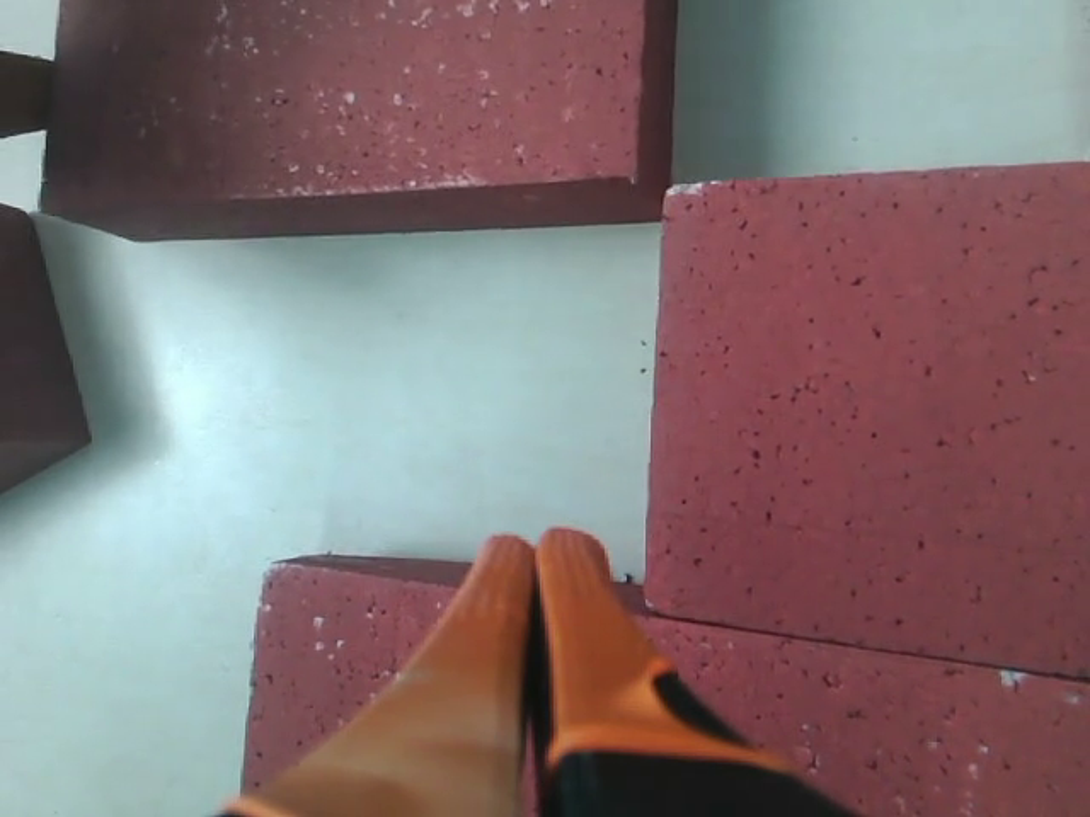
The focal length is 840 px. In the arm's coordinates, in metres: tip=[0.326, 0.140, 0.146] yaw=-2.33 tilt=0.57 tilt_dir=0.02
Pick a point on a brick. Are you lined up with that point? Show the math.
Brick: pixel (872, 446)
Spot straight below the gripper: (703, 511)
Offset right in the picture ≈ 0.041 m
Offset up in the picture ≈ 0.018 m
Picture right, in the arm's axes = (cos(yaw), sin(yaw)) = (cos(-2.33), sin(-2.33)) = (-0.688, -0.725)
Picture up, in the arm's axes = (-sin(yaw), cos(yaw)) = (0.725, -0.688)
Move = offset right × picture right + offset up × picture up = 0.041 × (-0.688, -0.725) + 0.018 × (0.725, -0.688) = (-0.015, -0.042) m
Goal = tip + move = (0.326, 0.140) + (-0.015, -0.042) = (0.311, 0.098) m
Distance to move = √((-0.015)² + (-0.042)²) = 0.045 m
Lined up (within 0.02 m)? 0.045 ≥ 0.02, so no
